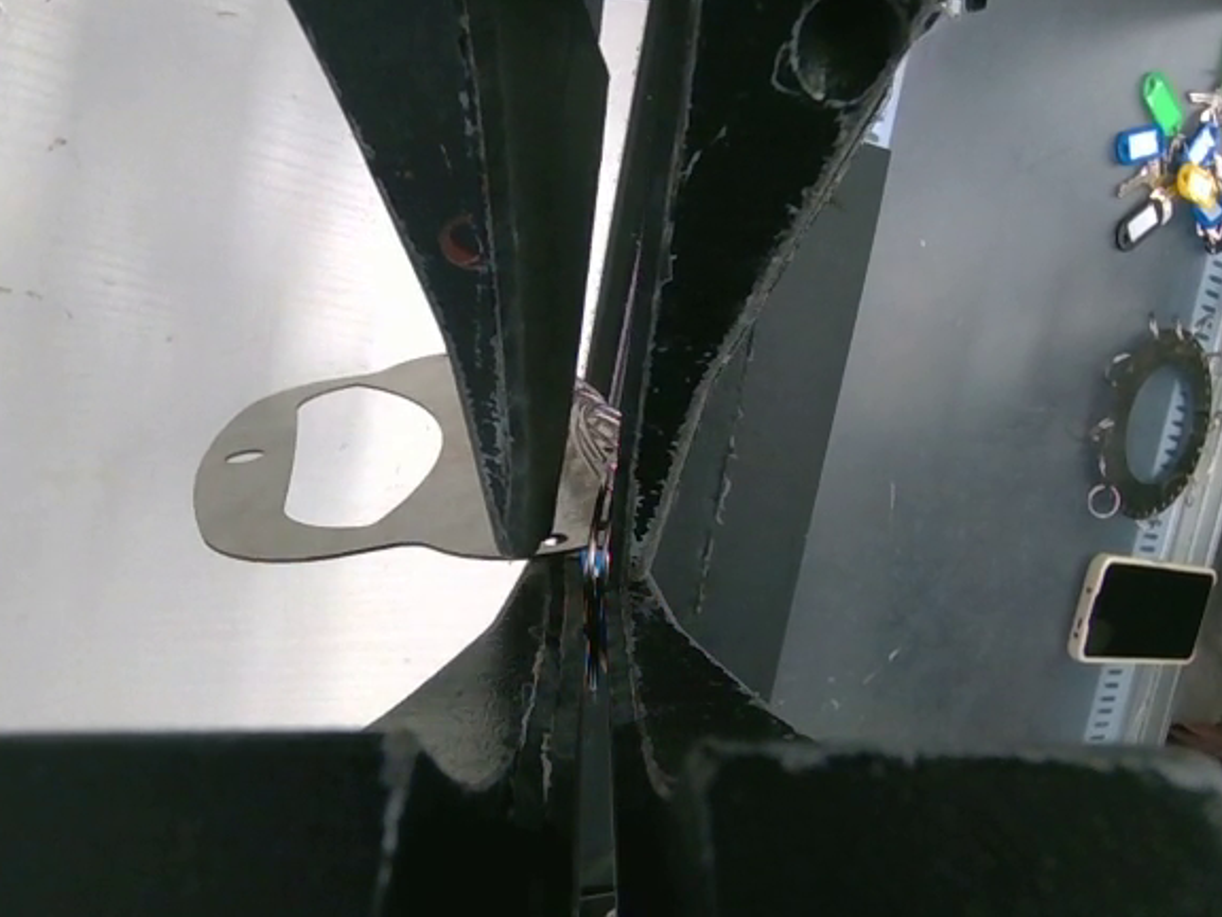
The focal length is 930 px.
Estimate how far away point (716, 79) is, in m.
0.07
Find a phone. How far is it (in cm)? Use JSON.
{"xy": [1142, 603], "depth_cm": 68.4}
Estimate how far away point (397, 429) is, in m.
0.38
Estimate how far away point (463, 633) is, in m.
0.42
